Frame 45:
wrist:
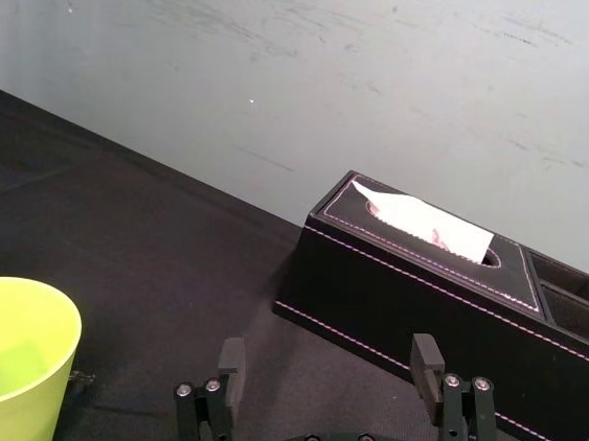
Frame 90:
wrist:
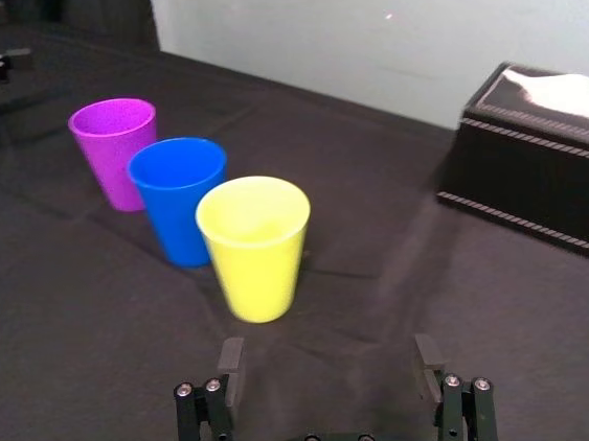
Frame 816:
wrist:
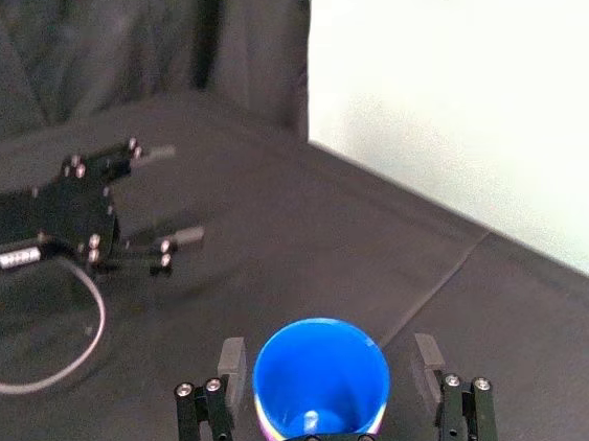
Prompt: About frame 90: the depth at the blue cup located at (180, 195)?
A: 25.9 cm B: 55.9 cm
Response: A

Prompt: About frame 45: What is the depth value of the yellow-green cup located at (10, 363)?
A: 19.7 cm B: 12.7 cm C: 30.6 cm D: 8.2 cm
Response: A

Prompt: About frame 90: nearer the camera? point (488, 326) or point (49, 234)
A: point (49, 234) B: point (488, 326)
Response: B

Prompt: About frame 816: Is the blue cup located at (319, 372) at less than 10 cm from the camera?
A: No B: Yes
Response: A

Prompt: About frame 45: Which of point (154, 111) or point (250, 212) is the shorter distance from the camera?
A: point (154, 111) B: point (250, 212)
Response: B

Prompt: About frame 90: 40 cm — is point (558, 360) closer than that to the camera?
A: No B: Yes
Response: B

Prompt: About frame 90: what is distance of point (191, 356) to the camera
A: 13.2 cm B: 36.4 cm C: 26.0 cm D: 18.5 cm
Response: C

